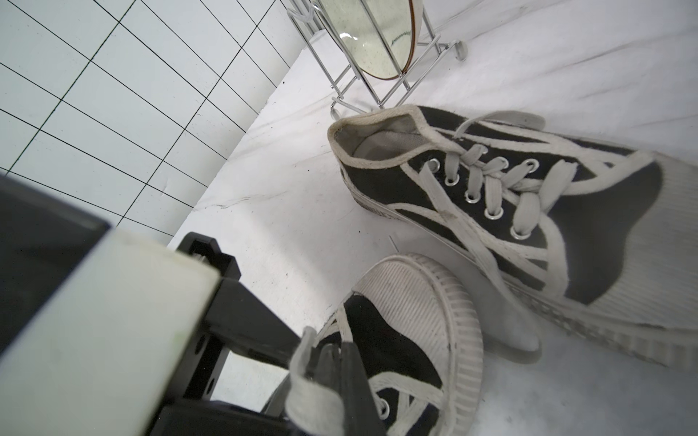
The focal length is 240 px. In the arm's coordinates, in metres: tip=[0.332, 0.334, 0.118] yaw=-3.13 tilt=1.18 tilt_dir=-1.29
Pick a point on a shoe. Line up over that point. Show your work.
Shoe: at (570, 215)
Going straight down, the gripper lands at: (400, 373)
Gap right in the picture: about 0.100 m
Gap up in the picture: about 0.058 m
Picture right, in the arm's axes = (cos(yaw), sin(yaw)) = (cos(-3.13), sin(-3.13)) = (-1.000, -0.012)
Picture up, in the arm's axes = (-sin(yaw), cos(yaw)) = (0.012, -1.000)
Move = gap right * picture right + gap up * picture up = 0.100 * (-1.000, -0.012) + 0.058 * (0.012, -1.000) = (-0.099, -0.059) m
New position = tip + move = (0.332, 0.334) + (-0.099, -0.059) = (0.233, 0.275) m
Distance to move = sqrt((-0.099)^2 + (-0.059)^2) = 0.115 m
Lined up before the move (within 0.02 m)? 0.115 >= 0.02, so no
